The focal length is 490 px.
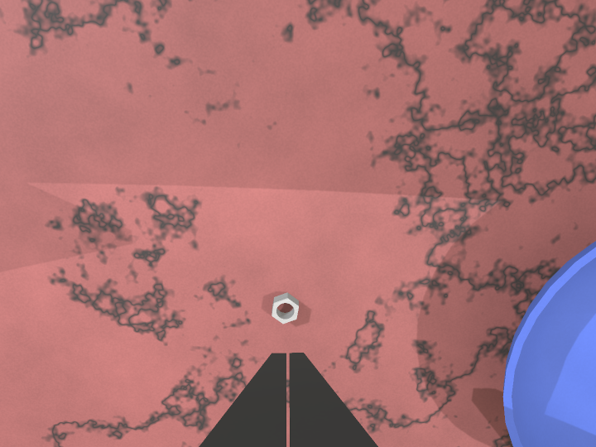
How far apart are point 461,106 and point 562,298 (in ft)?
0.276

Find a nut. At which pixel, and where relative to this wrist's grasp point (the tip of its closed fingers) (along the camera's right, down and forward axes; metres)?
(287,315), offset (-0.002, 0.003, 0.071)

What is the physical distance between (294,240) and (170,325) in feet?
0.196

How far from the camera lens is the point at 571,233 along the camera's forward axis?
0.186 meters

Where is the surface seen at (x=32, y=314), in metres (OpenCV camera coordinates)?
(-0.102, 0.035, 0.190)

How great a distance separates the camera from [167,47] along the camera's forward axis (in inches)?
6.38

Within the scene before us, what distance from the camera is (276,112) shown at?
169 mm

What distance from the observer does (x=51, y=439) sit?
0.208 metres

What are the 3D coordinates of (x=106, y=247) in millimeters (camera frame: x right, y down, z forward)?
(-71, 9, 183)

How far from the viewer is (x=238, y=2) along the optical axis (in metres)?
0.159

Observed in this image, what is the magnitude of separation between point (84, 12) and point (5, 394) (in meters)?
0.152

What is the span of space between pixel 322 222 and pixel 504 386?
85 millimetres

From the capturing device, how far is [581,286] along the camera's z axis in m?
0.189

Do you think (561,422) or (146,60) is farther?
(561,422)

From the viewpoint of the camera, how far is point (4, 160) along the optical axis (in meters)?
0.172

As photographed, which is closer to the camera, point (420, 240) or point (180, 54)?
point (180, 54)

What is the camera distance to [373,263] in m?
0.188
